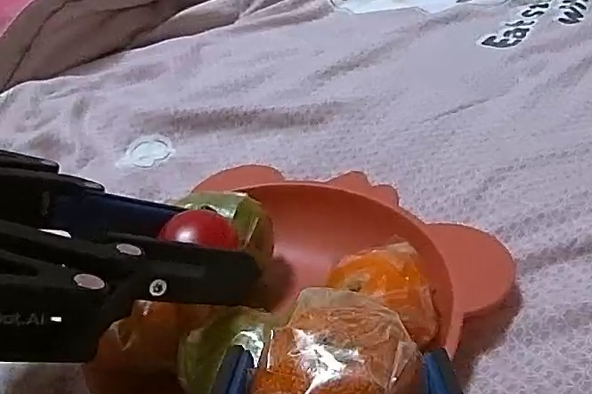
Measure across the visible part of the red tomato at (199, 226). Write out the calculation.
Actual size ≈ 2.4 cm
Opposite edges: (168, 221), (236, 233)
Apparent size = √((236 - 168)² + (233 - 221)²) = 69 px
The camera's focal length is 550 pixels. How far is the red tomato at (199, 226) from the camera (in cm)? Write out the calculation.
Depth = focal length · actual size / apparent size = 550 · 2.4 / 69 = 19.1 cm
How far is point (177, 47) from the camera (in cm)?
39.0
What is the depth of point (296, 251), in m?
0.23
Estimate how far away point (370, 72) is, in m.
0.32
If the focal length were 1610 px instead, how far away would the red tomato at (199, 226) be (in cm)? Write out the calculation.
Depth = focal length · actual size / apparent size = 1610 · 2.4 / 69 = 56.0 cm
